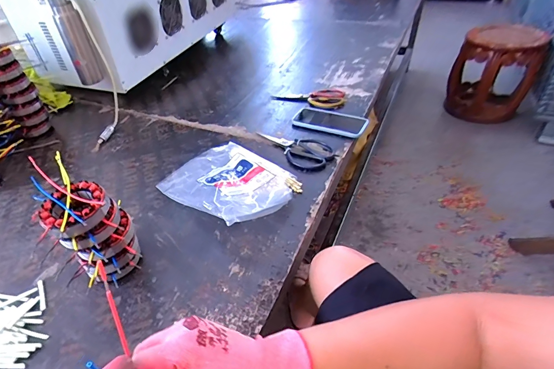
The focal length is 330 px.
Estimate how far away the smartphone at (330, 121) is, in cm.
80.1
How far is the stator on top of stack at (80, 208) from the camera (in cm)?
44.9
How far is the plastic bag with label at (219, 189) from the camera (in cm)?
65.4
